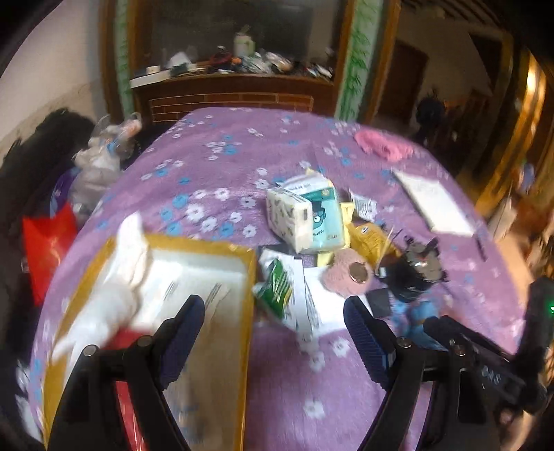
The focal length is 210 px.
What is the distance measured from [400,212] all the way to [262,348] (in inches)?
12.25

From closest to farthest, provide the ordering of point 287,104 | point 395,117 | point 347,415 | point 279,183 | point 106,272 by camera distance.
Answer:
point 347,415
point 106,272
point 279,183
point 287,104
point 395,117

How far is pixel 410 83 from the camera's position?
2668 mm

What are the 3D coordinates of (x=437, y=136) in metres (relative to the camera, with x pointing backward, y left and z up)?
(-2.219, -2.488, 1.556)

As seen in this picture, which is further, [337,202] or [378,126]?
[378,126]

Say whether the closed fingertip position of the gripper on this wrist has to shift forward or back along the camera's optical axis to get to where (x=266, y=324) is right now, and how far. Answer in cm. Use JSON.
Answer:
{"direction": "forward", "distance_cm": 6.8}

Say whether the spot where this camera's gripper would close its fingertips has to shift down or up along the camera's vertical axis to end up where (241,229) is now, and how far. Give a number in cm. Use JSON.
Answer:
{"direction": "up", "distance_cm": 4.7}

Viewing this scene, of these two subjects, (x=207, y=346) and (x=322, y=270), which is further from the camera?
(x=322, y=270)

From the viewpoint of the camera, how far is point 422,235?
30.0cm

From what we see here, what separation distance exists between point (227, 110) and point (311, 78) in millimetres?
682

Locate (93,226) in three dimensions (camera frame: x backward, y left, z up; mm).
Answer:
(-230, 266, 19)

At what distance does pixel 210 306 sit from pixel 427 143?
3.628m

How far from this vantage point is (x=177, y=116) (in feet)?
3.396

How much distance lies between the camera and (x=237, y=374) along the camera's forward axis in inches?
6.36

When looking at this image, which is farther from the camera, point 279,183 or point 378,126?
point 378,126

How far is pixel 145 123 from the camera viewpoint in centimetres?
105.9

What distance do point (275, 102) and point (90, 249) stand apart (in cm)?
114.0

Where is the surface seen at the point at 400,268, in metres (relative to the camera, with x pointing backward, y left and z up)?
(-0.213, -0.147, -0.034)

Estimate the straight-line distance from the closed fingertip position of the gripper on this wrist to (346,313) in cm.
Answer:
4.7

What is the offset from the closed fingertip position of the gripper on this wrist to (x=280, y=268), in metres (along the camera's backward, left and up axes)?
(-0.046, -0.006, 0.011)

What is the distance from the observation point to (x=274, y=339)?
18.9 cm

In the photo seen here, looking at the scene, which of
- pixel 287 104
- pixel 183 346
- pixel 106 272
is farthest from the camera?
pixel 287 104

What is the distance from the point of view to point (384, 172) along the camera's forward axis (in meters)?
0.427

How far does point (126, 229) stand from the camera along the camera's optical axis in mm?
192

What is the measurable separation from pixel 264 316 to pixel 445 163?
3251 millimetres

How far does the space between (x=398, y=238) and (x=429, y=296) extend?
10.3 centimetres

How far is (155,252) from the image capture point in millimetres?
214
